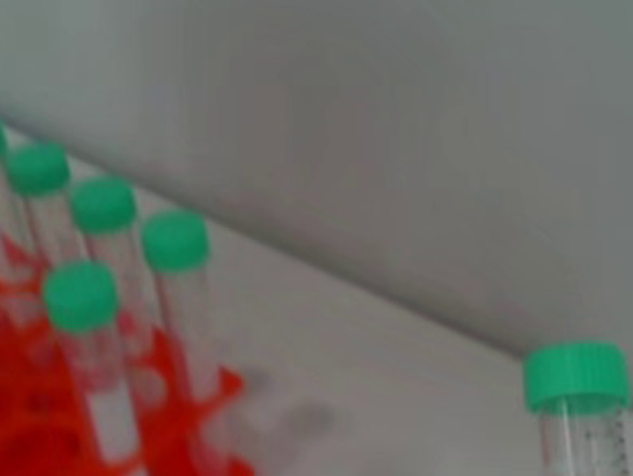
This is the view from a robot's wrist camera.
(1) What's the camera depth reading for point (484, 262) in millimetres?
Solution: 465 millimeters.
(2) What's the camera depth reading for point (42, 163) in millimetres?
Solution: 387 millimeters.
(3) What's the camera depth reading for point (335, 163) in millimetres?
Solution: 492 millimeters.
(4) What's the camera depth reading for point (603, 305) in millimetres?
Solution: 434 millimeters.
(5) What's the camera depth reading for point (279, 226) in millimetres?
Solution: 548 millimeters.
(6) What's the camera depth reading for point (256, 260) in millimetres?
Solution: 550 millimeters.
